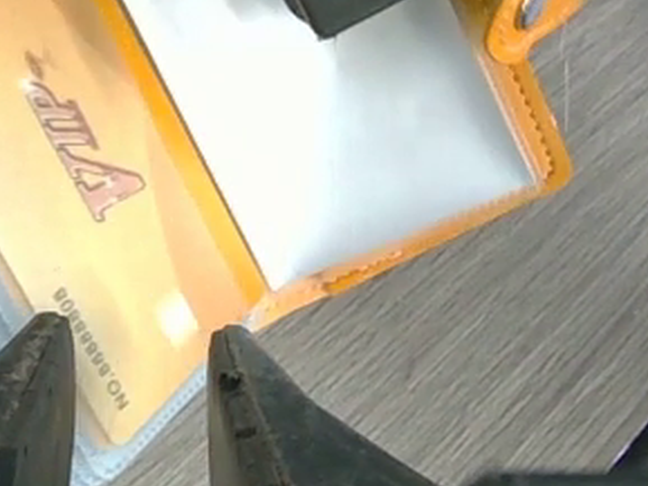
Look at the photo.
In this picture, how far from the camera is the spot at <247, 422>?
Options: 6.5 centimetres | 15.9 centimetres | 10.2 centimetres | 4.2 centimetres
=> 10.2 centimetres
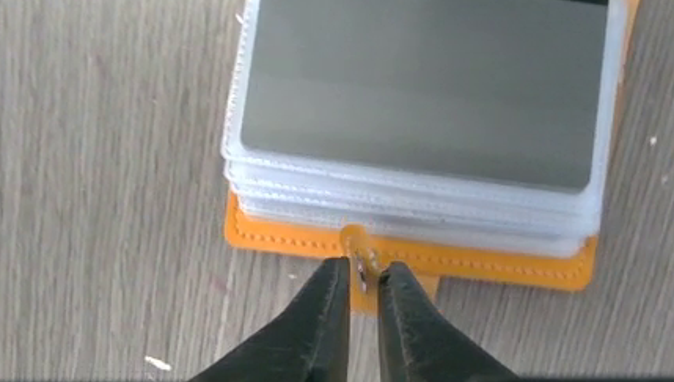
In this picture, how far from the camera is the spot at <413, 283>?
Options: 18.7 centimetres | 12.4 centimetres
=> 12.4 centimetres
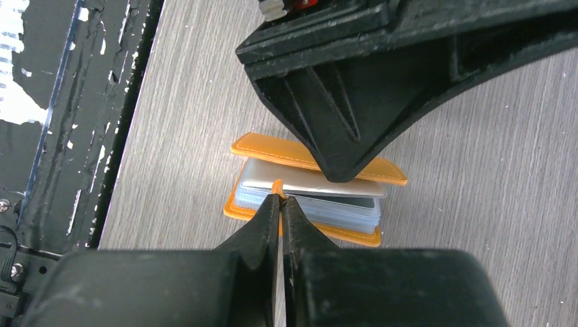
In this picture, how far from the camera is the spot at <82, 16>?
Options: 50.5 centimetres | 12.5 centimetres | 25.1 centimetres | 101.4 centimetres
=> 25.1 centimetres
